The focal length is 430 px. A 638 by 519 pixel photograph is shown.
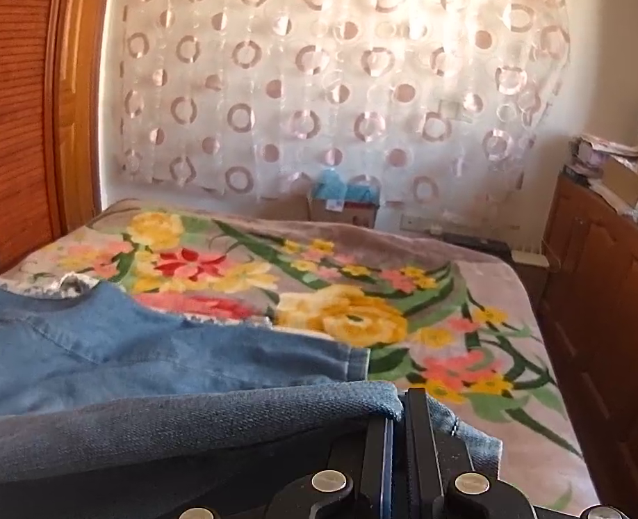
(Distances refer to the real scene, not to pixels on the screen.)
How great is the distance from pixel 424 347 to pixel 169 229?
0.889 metres

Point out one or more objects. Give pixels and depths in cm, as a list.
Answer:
- pant leg (129, 430): 10.8 cm
- floral blanket (352, 305): 104.5 cm

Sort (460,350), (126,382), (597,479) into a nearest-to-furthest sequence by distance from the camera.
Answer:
(126,382) < (460,350) < (597,479)

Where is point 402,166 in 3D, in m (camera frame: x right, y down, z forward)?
(0.389, -0.445, 1.980)

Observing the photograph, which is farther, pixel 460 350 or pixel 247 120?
pixel 247 120

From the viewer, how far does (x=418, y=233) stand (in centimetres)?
202.7

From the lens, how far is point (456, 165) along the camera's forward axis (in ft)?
6.261

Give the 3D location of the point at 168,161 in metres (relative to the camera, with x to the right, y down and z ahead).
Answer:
(-0.814, -0.522, 2.150)

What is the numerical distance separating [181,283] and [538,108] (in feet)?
5.529

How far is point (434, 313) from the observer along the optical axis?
102.2 cm

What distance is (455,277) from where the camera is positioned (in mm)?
1207

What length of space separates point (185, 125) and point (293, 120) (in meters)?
0.575

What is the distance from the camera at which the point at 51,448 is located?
0.107m

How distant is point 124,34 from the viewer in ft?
6.238

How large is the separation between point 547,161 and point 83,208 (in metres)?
2.476

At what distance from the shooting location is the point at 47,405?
28.0cm

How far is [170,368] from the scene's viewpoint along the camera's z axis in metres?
0.353

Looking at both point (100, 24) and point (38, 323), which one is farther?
point (100, 24)
